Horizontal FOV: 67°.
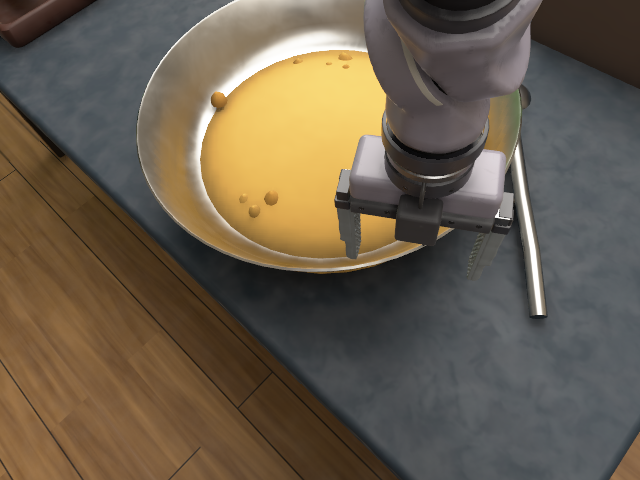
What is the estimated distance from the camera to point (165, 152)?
645 mm

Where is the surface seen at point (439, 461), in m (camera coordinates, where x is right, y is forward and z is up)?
(0.126, 0.512, -0.233)

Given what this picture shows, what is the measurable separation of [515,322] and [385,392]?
176 mm

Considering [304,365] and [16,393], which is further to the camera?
[16,393]

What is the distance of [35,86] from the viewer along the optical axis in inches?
33.68

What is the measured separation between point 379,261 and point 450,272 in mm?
156

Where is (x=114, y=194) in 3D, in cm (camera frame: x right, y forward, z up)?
(-30.7, 72.6, 6.8)

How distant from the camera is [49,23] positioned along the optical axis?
91.7 cm

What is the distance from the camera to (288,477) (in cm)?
119.9

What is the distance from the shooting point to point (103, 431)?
4.244 ft

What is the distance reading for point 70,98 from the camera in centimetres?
83.2

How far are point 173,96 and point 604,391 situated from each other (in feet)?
2.14

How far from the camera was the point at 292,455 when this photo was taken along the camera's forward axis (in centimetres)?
122.2

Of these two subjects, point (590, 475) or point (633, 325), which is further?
point (633, 325)

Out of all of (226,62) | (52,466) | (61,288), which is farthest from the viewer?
(61,288)

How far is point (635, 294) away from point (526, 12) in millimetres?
507

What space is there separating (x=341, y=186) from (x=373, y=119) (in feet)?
0.88

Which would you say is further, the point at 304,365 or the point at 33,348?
the point at 33,348

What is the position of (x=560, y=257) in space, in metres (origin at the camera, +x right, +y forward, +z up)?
(0.301, 0.609, -0.022)

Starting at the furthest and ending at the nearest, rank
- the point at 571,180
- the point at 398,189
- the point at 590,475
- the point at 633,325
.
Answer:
the point at 571,180 → the point at 633,325 → the point at 590,475 → the point at 398,189

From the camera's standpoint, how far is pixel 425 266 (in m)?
0.62

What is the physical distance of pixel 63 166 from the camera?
1.76 metres

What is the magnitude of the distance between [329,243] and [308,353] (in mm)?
134
